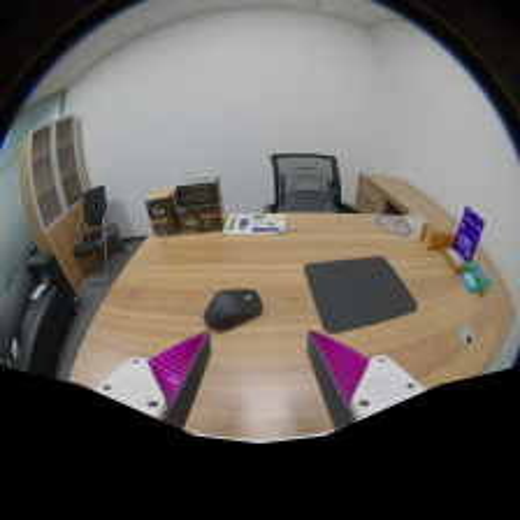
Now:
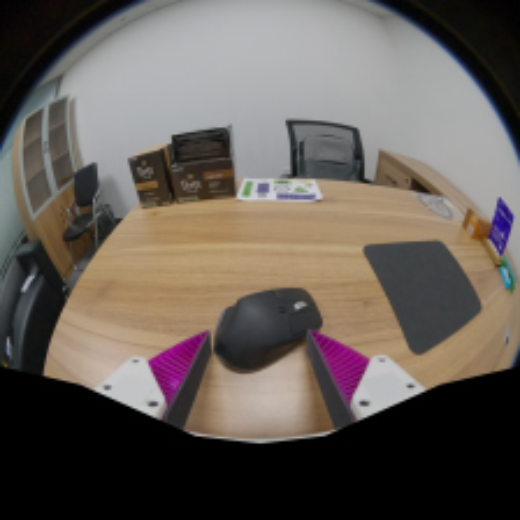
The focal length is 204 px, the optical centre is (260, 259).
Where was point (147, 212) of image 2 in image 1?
[160, 240]
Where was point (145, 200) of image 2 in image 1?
[158, 231]
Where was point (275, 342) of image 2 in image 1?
[232, 314]
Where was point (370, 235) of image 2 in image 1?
[315, 256]
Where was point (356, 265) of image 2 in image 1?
[295, 277]
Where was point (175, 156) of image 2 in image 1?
[179, 200]
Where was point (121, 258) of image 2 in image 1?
[145, 273]
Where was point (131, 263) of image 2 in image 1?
[152, 276]
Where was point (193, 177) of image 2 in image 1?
[193, 217]
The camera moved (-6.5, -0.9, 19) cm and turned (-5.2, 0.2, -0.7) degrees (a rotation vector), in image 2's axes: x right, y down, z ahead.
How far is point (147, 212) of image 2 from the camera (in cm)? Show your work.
In image 1: (160, 240)
Lens distortion: too large to triangulate
Depth: about 44.0 cm
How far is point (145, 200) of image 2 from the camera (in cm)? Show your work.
In image 1: (158, 231)
Lens distortion: too large to triangulate
Depth: about 44.1 cm
